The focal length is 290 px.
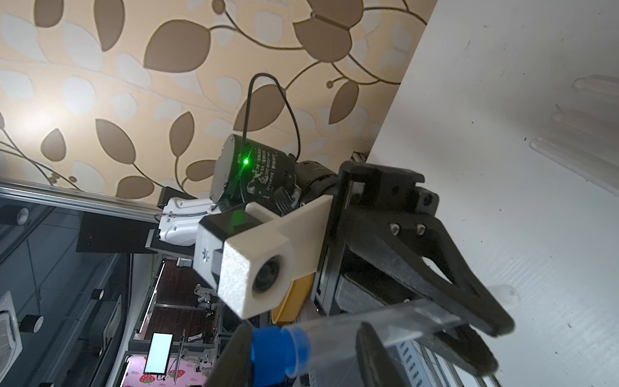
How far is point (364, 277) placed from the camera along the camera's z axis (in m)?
0.177

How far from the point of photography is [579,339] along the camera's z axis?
0.865 ft

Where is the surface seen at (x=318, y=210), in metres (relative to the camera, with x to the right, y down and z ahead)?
(0.006, 0.010, 0.184)

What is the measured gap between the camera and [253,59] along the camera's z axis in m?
0.608

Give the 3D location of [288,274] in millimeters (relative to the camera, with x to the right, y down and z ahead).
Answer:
(-11, 39, 152)

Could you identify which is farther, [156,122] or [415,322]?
[156,122]

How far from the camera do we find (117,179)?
725mm

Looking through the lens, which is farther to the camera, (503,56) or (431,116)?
(431,116)

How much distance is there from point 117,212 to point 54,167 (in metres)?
0.176

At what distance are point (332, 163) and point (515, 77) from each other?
1.505 feet

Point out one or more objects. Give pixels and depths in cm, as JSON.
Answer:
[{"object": "tube", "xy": [331, 327], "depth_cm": 10.4}, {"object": "blue stopper", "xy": [273, 356], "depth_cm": 8.8}]

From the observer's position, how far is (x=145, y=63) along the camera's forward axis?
588 mm

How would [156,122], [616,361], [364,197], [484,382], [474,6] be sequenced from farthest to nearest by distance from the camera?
[156,122], [474,6], [484,382], [616,361], [364,197]

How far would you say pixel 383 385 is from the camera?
73 mm

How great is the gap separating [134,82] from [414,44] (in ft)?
2.052

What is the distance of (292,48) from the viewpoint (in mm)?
607

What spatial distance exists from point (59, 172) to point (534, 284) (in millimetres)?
960

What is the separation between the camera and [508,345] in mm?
319
